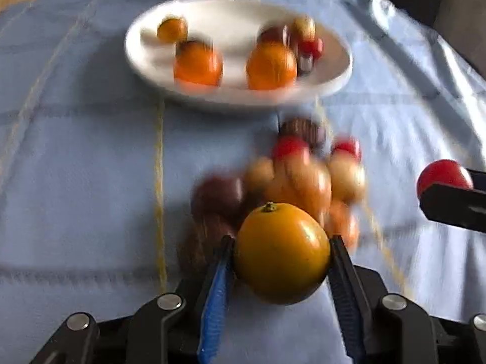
Can I get the width of the small orange fruit at [280, 246] in mm?
Looks like 36 millimetres.
How wide should I open the fingers to get around the dark fruit at [219, 194] in mm?
About 33 millimetres.
Estimate how far from the lens the dark fruit at [219, 194] is. Measure in mm.
Close to 183 millimetres.
Looking at this photo, is the small orange fruit at [280, 246] or the white oval plate at [228, 22] farther from where the picture was taken?
The farther one is the white oval plate.
